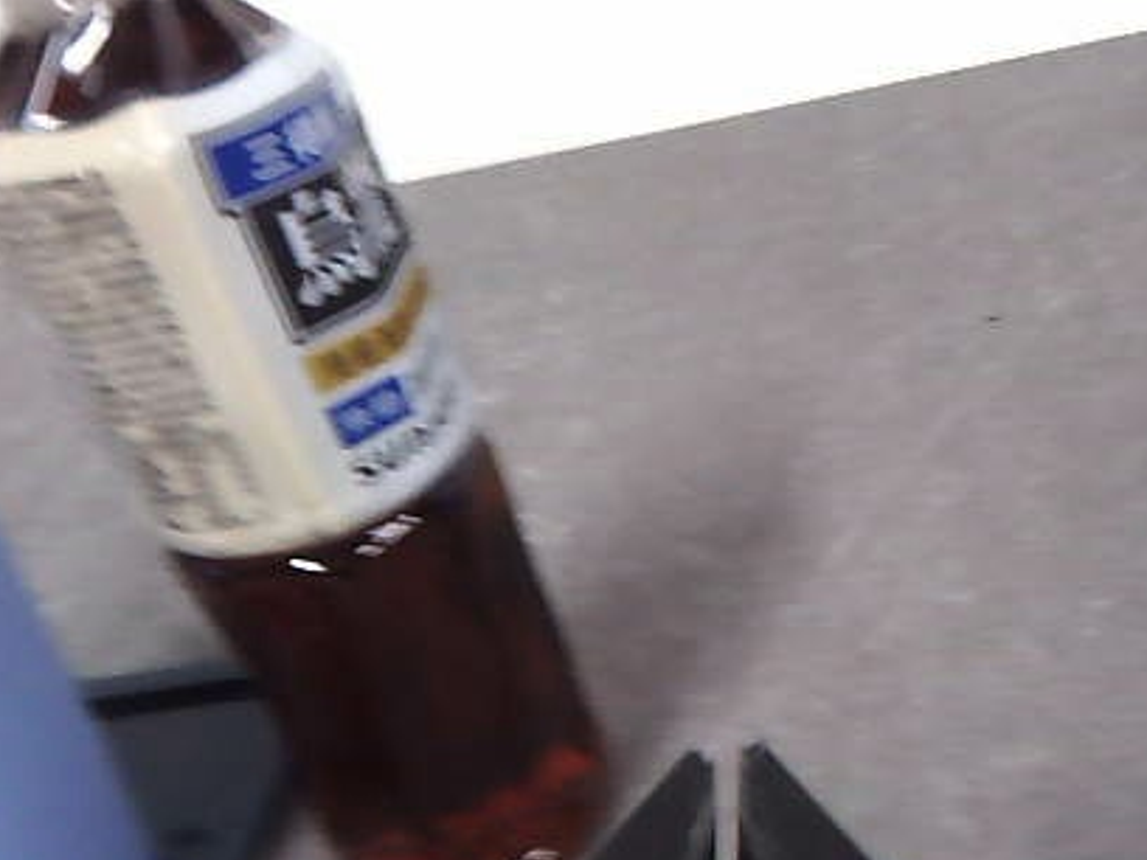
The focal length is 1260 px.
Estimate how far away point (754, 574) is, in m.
0.348
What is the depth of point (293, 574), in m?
0.229
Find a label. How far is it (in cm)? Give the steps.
Location: (206, 240)
Endpoints: (137, 106), (331, 536)
Size in the image = sqrt((331 - 137)**2 + (536 - 106)**2) = 472 px
Real size ~ 7.7 cm
Depth = focal length * real size / size in the image = 1260 * 7.7 / 472 = 20.6 cm
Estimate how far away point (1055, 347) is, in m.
0.414
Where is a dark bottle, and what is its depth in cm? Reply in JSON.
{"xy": [164, 161], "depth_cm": 19.0}
